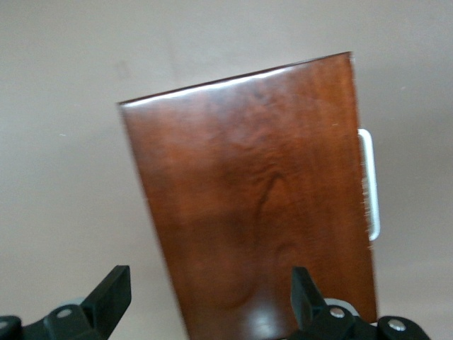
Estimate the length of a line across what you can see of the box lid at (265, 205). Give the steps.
Real size ≈ 24.9 cm
Edge pixels: (155, 229), (361, 186)
Size in pixels = √((361 − 155)² + (229 − 186)²) = 210 px
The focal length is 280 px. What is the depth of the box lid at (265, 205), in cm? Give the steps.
Depth = focal length × real size ÷ size in pixels = 280 × 24.9 ÷ 210 = 33.2 cm
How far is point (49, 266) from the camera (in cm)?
57.7
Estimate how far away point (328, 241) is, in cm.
33.2
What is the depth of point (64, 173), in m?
0.533
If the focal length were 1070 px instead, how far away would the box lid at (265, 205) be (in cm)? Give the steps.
Depth = focal length × real size ÷ size in pixels = 1070 × 24.9 ÷ 210 = 126.9 cm
